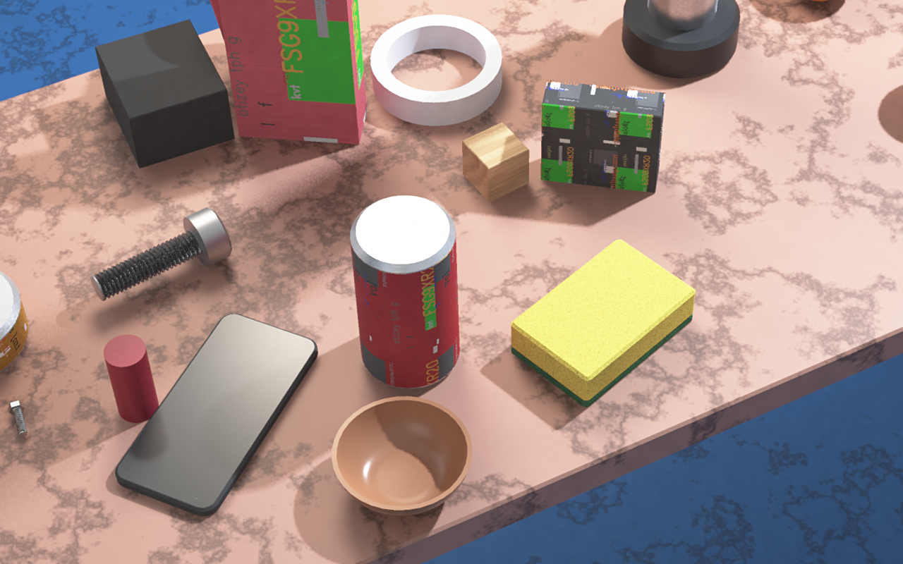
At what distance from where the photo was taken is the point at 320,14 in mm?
1282

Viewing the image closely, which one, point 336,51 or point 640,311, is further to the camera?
point 336,51

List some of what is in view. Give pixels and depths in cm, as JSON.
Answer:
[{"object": "bolt", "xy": [18, 417], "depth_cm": 120.2}, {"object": "can", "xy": [406, 290], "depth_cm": 114.1}]

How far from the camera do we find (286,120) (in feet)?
4.474

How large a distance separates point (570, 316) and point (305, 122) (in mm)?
275

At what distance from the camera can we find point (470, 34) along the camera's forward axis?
1.419m

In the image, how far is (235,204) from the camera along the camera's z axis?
1335 millimetres

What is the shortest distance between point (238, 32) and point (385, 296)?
0.873 feet

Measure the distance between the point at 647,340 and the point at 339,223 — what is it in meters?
0.248

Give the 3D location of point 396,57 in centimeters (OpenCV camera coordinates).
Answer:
(-4.2, -17.4, 142.8)

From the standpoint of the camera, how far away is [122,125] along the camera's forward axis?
1374 mm

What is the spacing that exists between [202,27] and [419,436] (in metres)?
1.326

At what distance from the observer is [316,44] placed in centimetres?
130.4

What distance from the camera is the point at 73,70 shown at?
234.9 centimetres

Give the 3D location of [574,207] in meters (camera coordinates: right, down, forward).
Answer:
(0.088, -0.053, 1.325)

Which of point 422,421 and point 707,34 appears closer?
point 422,421

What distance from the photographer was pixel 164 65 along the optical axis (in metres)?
1.362

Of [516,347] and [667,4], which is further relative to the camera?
[667,4]
